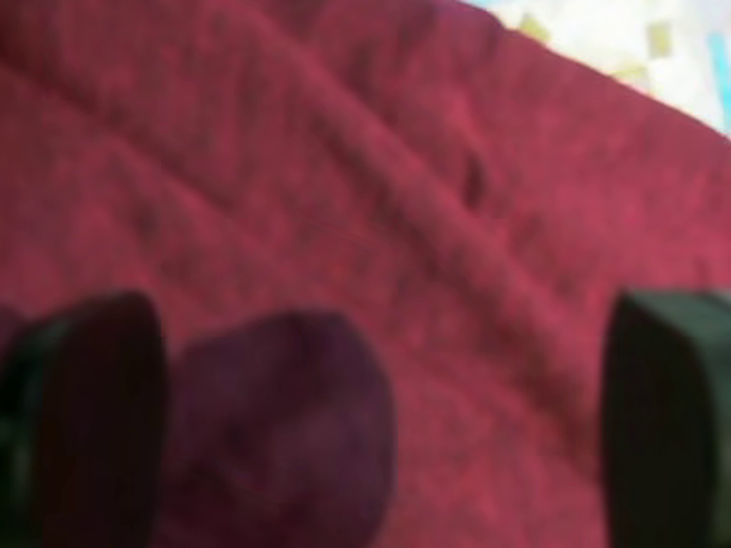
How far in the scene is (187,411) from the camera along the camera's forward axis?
0.16 metres

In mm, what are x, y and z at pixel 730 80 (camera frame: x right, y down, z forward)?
(81, -42, 227)

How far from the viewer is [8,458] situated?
7.9 cm

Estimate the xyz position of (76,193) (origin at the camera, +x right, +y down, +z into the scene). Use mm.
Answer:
(-42, -11, 154)

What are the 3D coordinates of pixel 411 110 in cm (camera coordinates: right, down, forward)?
(0.9, -2.9, 18.7)

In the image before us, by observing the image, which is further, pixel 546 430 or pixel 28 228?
pixel 546 430

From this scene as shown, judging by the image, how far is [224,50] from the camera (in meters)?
0.17

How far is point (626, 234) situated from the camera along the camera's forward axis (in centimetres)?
20.5

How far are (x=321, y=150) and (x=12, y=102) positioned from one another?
1.89 inches

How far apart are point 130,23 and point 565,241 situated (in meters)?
0.09

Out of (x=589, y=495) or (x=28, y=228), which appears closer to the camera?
(x=28, y=228)

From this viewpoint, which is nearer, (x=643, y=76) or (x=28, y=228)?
(x=28, y=228)

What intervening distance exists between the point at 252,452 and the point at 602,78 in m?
0.11

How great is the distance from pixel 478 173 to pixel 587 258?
0.093 ft

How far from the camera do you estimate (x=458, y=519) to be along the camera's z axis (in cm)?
16.9

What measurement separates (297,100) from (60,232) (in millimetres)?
44

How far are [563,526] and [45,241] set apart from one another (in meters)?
0.10

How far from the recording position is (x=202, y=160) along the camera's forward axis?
0.17 metres

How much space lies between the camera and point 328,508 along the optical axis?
0.16 meters

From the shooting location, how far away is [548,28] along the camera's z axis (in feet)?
0.68

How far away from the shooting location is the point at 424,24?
189mm
